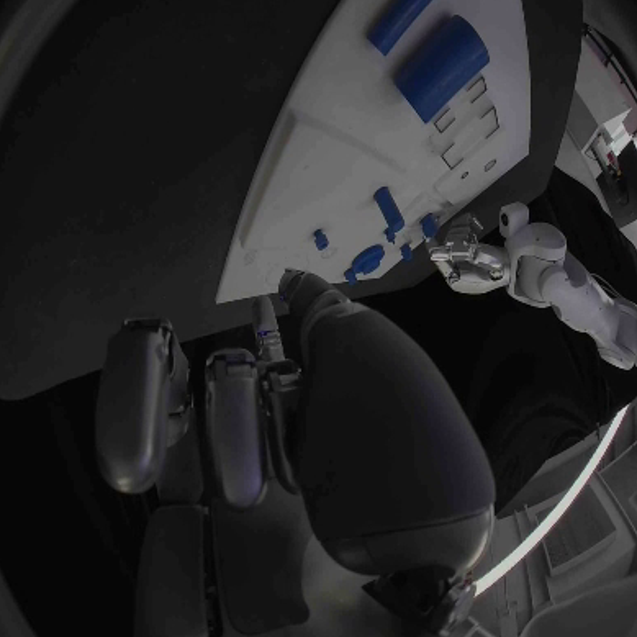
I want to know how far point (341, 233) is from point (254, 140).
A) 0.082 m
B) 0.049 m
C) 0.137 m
C
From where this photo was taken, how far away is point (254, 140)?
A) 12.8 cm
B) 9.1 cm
A
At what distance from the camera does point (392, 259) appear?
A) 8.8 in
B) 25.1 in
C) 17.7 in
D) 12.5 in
C
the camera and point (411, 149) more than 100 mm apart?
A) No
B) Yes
B
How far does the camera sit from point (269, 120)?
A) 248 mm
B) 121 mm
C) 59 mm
B
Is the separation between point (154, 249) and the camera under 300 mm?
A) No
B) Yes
B
